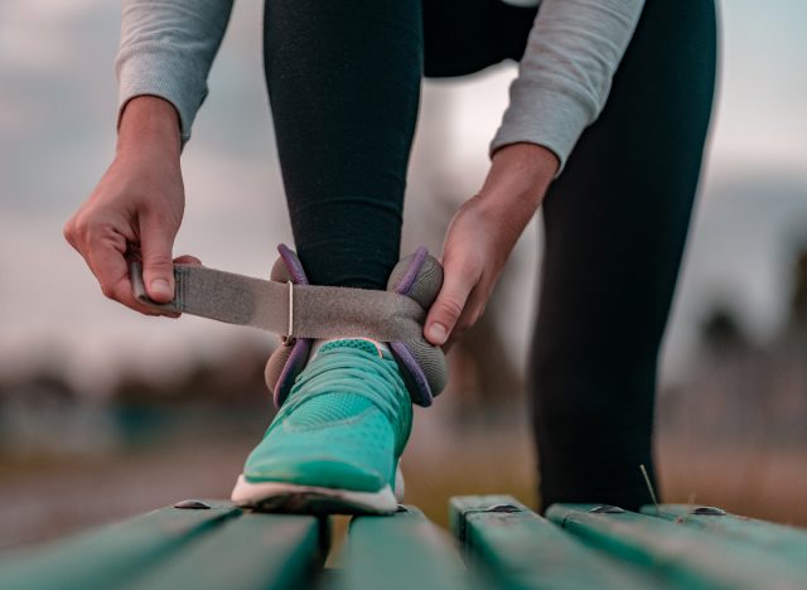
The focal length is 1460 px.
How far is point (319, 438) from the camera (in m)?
0.841
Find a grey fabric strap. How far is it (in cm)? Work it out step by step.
Location: (289, 305)
Edges: (133, 285), (420, 323)
Span in the image = √((420 - 133)² + (323 - 285)²) = 290 px
Actual span ≈ 19.7 cm
Depth = focal length · actual span / span in the image = 1460 · 19.7 / 290 = 99.2 cm
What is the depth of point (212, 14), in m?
1.134
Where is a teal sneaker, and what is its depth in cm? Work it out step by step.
Location: (334, 436)
Edges: (279, 511), (392, 357)
Span in the image = √((392 - 279)² + (511 - 357)²) = 191 px
Actual span ≈ 11.3 cm
Depth = focal length · actual span / span in the image = 1460 · 11.3 / 191 = 86.4 cm
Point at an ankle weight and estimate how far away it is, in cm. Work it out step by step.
Location: (404, 352)
Edges: (283, 341), (424, 319)
Span in the image = √((424 - 283)² + (341 - 319)²) = 143 px
Actual span ≈ 9.8 cm
Depth = focal length · actual span / span in the image = 1460 · 9.8 / 143 = 100.1 cm
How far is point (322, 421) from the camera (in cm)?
86.6
